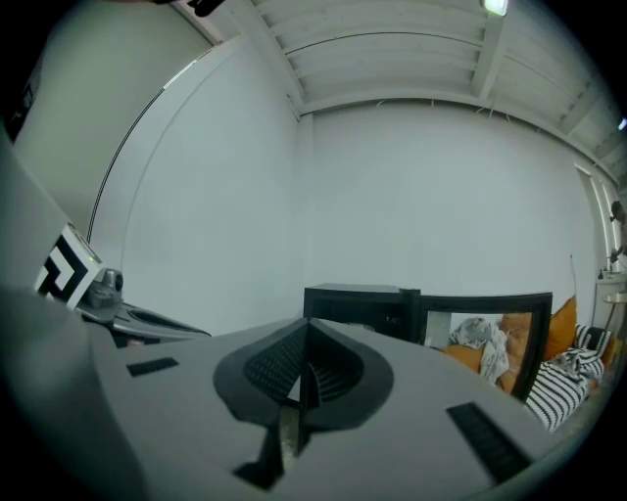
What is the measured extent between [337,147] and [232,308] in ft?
4.586

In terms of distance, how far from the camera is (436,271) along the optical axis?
74.5cm

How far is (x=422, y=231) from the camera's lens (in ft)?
2.655

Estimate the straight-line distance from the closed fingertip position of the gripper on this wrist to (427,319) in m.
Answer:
0.427

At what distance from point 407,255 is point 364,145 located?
3.101ft

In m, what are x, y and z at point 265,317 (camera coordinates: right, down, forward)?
(-0.281, 0.396, 0.787)

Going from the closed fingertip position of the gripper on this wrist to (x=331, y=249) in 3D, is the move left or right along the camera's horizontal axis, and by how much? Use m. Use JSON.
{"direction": "right", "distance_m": 0.129}

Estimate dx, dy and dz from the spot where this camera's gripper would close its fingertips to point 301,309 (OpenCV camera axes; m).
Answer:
(-0.079, 0.368, 0.874)

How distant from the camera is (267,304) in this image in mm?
819

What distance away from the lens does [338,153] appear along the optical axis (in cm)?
111.2

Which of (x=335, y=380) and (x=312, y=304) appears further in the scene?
(x=312, y=304)

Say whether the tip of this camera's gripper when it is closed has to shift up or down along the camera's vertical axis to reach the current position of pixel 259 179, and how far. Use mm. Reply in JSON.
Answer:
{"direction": "up", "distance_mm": 465}

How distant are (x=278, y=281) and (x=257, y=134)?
953 millimetres

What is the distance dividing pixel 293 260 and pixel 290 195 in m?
0.521

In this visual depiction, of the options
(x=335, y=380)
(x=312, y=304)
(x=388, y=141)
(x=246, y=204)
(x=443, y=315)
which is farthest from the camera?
(x=388, y=141)

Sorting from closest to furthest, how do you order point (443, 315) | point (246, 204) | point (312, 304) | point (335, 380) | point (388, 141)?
point (335, 380), point (443, 315), point (312, 304), point (246, 204), point (388, 141)

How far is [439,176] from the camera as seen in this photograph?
0.803 metres

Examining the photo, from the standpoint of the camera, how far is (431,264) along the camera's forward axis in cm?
76.2

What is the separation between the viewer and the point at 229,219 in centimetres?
60.8

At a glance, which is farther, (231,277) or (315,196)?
(315,196)

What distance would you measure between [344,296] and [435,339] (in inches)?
12.29

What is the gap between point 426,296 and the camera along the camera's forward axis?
348 mm

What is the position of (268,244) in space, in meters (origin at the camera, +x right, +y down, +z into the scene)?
(-0.270, -0.031, 0.871)

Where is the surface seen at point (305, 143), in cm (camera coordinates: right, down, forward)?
(-7.9, -99.6, 120.9)

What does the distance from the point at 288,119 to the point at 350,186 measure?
2.967 ft

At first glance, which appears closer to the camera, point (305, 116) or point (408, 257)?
point (408, 257)

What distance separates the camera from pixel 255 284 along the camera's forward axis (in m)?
0.739
